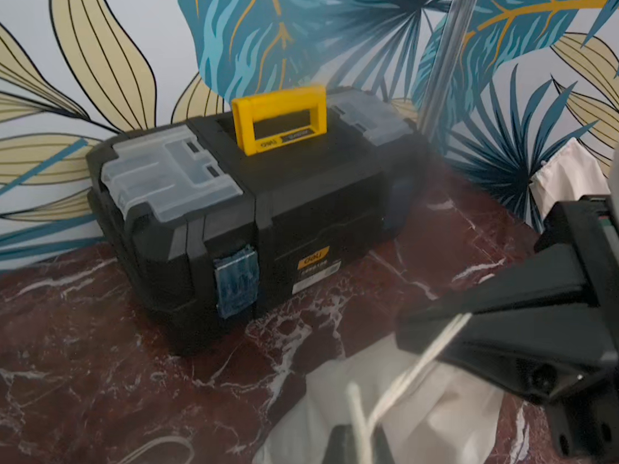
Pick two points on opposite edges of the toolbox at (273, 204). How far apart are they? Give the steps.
Actual size ≈ 23.9 cm
Endpoints: (225, 113), (314, 283)
Size in the image = √((314 - 225)² + (283 - 113)²) = 192 px
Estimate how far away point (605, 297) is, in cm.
14.6
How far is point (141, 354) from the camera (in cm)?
43.4
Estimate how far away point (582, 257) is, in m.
0.157
